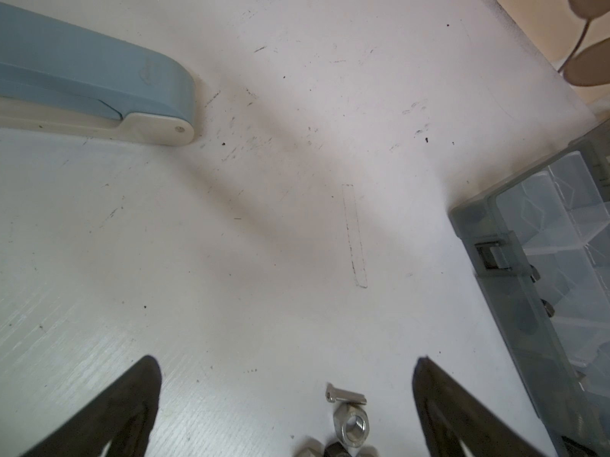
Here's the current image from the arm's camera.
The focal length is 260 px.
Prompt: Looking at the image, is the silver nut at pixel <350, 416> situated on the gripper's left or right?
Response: Right, that's it.

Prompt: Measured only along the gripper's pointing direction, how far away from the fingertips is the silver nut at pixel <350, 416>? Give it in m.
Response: Around 0.050 m forward.

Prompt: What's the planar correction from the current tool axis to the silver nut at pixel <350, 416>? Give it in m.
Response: Go 0.049 m right and 0.117 m down.

